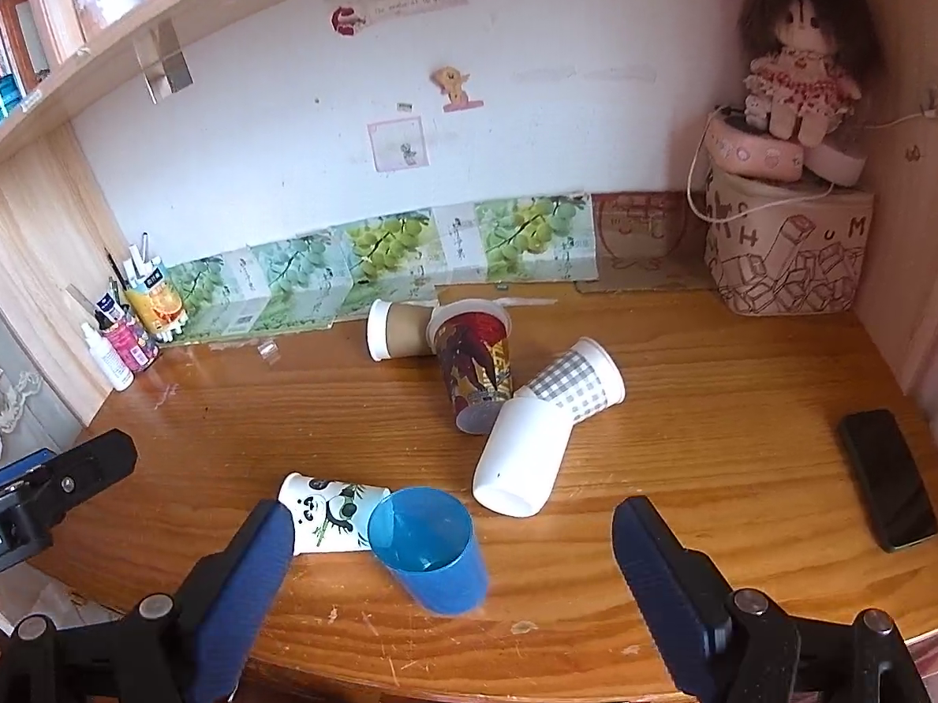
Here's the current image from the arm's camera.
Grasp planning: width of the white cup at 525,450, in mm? Roughly 62 millimetres
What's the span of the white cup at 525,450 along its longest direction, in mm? Roughly 100 millimetres
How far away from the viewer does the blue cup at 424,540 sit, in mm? Roughly 336 millimetres
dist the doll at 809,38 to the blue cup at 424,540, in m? Roughly 0.603 metres
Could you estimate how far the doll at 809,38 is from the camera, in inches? Roughly 12.1 inches
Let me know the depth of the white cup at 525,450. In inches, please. Roughly 15.0 inches
